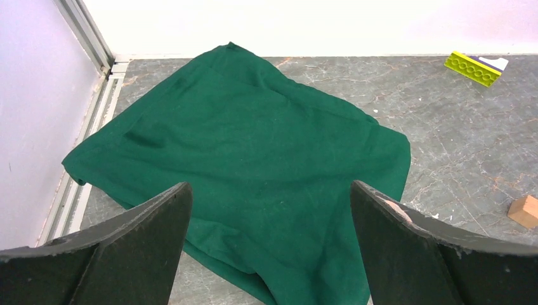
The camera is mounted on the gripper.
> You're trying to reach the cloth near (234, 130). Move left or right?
left
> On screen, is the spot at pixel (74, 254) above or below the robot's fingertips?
below
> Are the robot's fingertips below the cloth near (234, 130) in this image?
yes
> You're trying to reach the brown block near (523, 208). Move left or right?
right
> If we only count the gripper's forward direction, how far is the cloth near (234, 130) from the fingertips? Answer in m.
0.196
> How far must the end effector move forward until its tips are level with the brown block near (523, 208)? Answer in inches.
3.9
